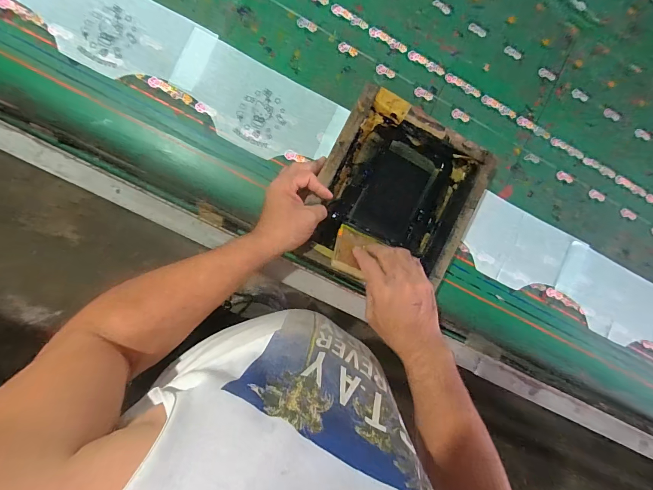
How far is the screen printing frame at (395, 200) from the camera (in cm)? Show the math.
Endpoints: (437, 121), (350, 287)
Real size ≈ 30.5 cm
Apparent size = sqrt((437 - 350)^2 + (287 - 121)^2) = 187 px
Focal length ≈ 340 px
Depth = focal length * real size / apparent size = 340 * 30.5 / 187 = 55.5 cm
